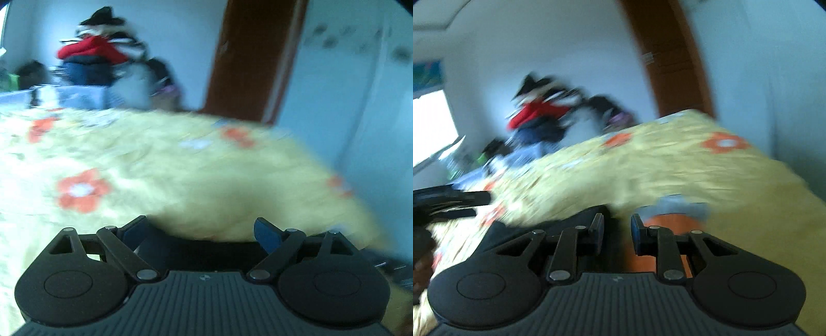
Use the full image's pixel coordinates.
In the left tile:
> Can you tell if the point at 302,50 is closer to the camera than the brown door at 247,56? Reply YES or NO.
YES.
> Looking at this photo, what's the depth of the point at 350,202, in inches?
15.1 inches.
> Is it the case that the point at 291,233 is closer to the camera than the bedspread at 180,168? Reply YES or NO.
YES.
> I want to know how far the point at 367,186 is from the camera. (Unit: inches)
24.4 inches.
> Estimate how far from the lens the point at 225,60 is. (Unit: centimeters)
208.5 centimeters.
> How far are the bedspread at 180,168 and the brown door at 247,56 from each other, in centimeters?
233.9 centimeters.
